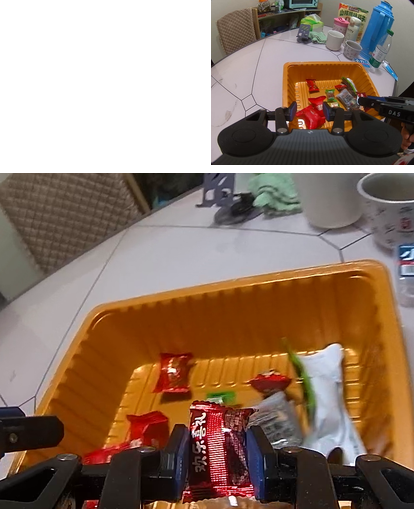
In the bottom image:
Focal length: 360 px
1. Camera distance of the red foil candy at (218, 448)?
137 millimetres
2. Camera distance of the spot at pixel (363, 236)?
381 millimetres
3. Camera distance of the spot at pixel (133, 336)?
349 millimetres
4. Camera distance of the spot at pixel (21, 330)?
558 millimetres
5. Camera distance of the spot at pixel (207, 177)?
499 millimetres
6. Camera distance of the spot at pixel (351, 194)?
366 millimetres
